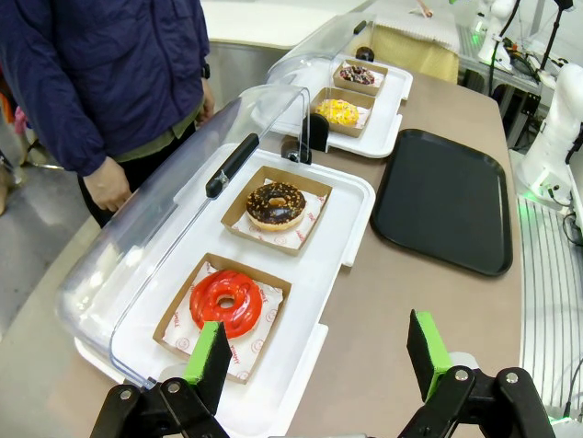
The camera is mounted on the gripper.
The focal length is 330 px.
<question>please estimate depth for the black tray</question>
<answer>The depth is 0.564 m.</answer>
<question>Find a donut and give the pixel.</question>
<answer>(274, 205)</answer>
